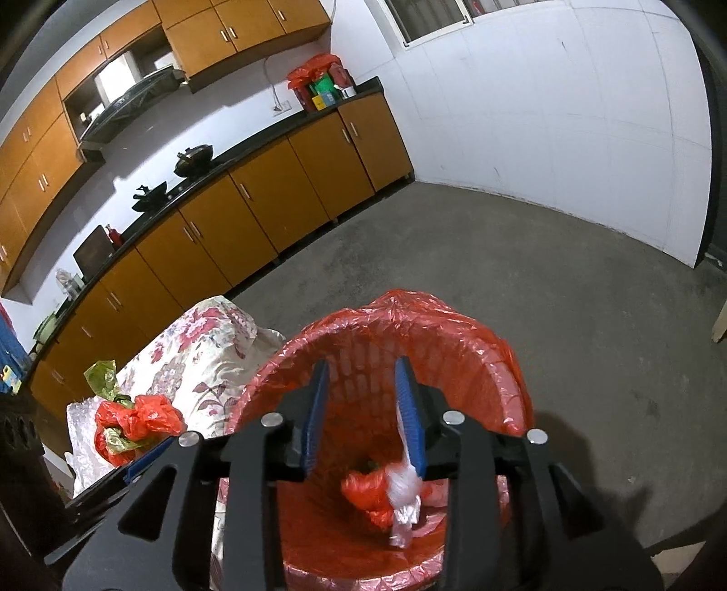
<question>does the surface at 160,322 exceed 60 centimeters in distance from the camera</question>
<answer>Yep</answer>
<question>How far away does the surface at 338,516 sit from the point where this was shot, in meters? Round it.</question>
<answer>0.28 meters</answer>
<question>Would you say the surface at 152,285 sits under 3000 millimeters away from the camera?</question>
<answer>Yep</answer>
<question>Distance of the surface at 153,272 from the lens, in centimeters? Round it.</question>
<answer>140 centimeters</answer>
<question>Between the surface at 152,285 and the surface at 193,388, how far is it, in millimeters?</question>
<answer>1571 millimeters</answer>
